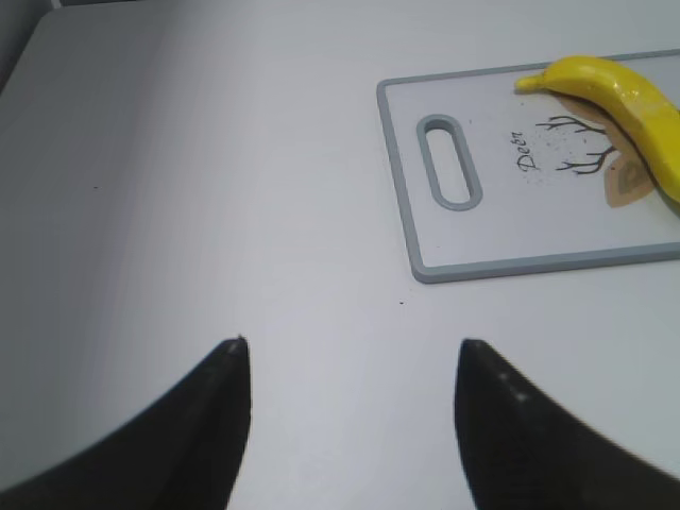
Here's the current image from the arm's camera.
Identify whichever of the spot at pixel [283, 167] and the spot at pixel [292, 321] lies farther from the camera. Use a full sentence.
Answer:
Given the spot at pixel [283, 167] and the spot at pixel [292, 321], the farther one from the lens is the spot at pixel [283, 167].
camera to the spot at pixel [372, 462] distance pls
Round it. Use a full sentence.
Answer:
The range from the camera to the spot at pixel [372, 462] is 32 cm.
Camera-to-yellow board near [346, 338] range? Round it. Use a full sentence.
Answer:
There isn't a yellow board in this view.
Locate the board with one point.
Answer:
[509, 244]
